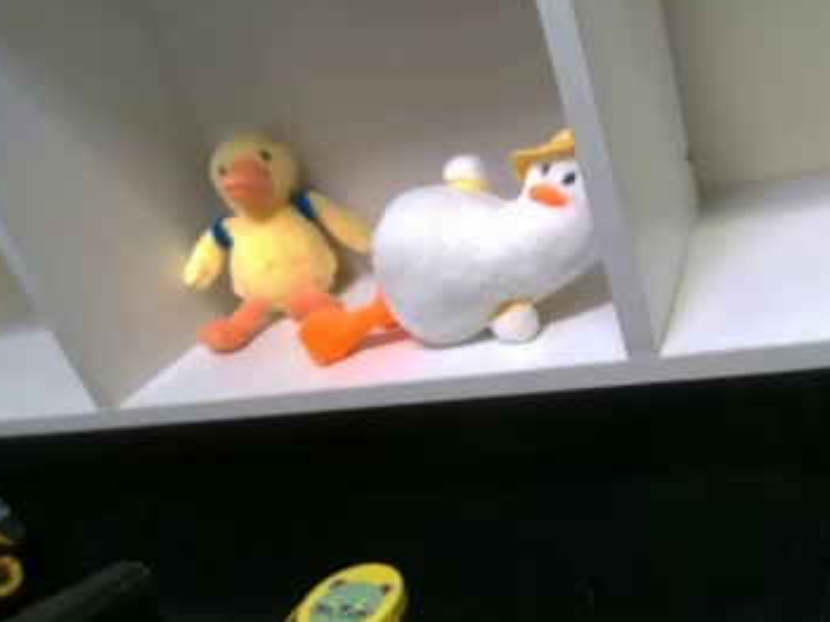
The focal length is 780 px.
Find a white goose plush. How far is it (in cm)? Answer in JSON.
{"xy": [476, 254], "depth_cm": 35.0}
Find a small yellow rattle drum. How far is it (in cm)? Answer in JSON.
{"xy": [351, 611], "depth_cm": 34.1}
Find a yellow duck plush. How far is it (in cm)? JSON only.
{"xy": [270, 237], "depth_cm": 46.9}
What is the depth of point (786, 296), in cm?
33.3
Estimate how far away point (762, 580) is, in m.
0.311
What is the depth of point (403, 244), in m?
0.361
